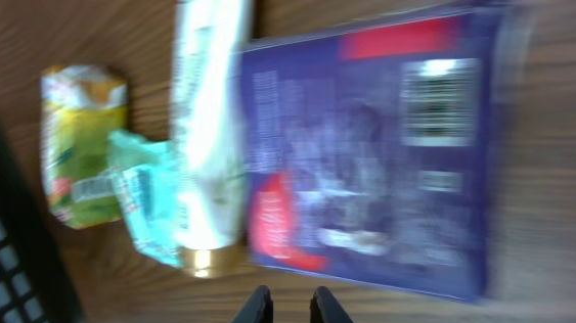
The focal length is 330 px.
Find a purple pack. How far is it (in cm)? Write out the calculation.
Position in the image: (372, 96)
Endpoints: (245, 117), (498, 152)
Span in the image = √((498 - 245)² + (152 - 117)²) = 255 px
Actual span ≈ 11.2 cm
Distance = focal length · actual span / span in the image = 330 · 11.2 / 255 = 14.5 cm
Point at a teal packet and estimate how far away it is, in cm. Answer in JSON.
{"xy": [141, 162], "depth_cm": 26.2}
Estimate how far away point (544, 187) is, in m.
0.167
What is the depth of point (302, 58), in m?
0.146
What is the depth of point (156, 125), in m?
0.284
